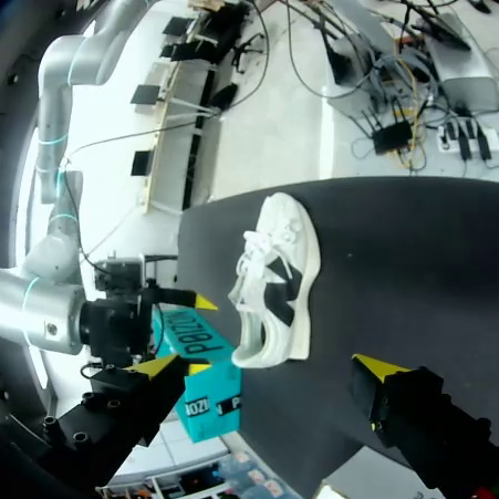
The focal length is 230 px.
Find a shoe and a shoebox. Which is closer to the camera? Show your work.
Shoe: at (280, 260), depth: about 34.8 cm
Shoebox: at (208, 404), depth: about 52.1 cm
Comparison: 34.8 < 52.1
Closer: shoe
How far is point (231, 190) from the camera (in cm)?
221.1
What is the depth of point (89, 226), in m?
2.366
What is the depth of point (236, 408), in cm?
58.0
